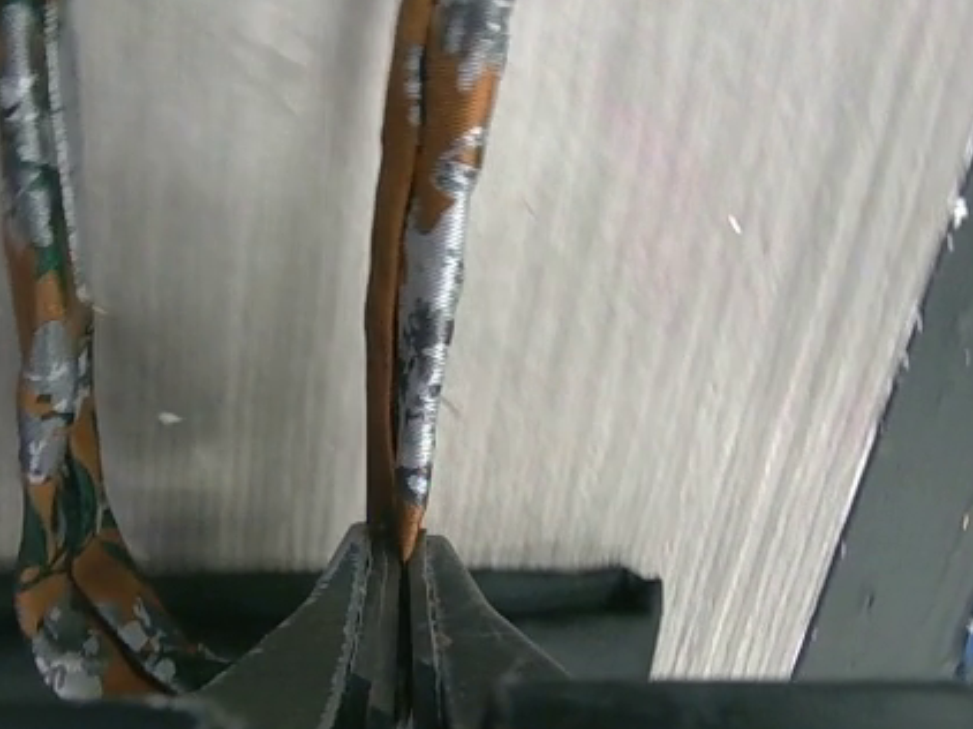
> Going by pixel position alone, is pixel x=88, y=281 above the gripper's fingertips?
Yes.
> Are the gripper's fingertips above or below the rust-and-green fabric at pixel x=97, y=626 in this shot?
The gripper's fingertips appear above the rust-and-green fabric at pixel x=97, y=626 in the shot.
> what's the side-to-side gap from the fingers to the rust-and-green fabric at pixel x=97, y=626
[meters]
The lateral offset of the rust-and-green fabric at pixel x=97, y=626 from the gripper fingertips is 0.051 m to the left.
